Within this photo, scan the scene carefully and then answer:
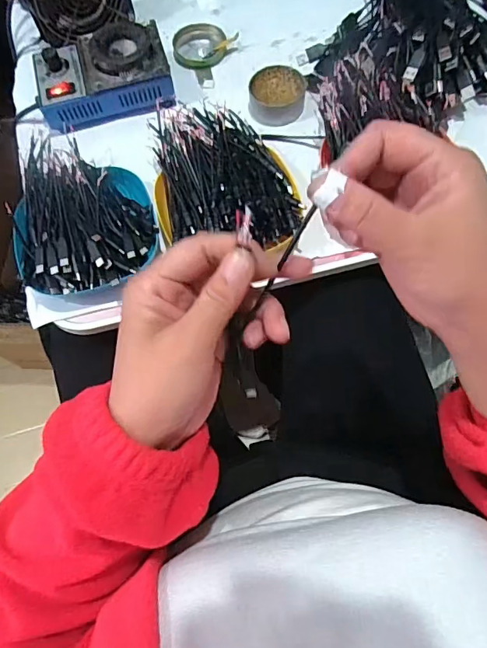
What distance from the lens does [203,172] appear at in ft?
1.445

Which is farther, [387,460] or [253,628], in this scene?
[387,460]

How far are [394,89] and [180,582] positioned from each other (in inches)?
18.83

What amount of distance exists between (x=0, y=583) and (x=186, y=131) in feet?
1.329

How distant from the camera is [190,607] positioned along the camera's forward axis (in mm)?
233

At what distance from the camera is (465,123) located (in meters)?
0.506

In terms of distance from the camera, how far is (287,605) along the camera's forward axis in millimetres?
228

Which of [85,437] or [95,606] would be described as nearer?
[85,437]

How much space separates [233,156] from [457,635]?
404 millimetres

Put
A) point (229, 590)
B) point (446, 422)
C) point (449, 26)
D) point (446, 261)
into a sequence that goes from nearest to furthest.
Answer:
point (446, 261)
point (229, 590)
point (446, 422)
point (449, 26)

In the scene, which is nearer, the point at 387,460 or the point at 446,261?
the point at 446,261

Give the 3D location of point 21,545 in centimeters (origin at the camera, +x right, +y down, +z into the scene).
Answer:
(-12.7, 12.7, 25.9)

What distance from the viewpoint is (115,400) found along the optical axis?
0.240 metres

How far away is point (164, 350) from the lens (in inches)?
9.07

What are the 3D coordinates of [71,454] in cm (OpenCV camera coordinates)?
(-8.8, 6.7, 23.2)

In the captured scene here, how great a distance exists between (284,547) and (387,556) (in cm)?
5.7

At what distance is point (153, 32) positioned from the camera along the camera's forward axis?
0.514m

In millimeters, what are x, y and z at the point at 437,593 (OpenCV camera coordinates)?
(94, 131, 220)

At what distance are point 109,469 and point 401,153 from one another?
214mm

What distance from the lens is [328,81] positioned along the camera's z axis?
1.552ft

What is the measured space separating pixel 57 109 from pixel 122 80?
0.079 metres

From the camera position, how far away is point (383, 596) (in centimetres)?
22.5

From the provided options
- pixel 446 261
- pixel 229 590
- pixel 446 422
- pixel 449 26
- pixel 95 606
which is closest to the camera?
pixel 446 261
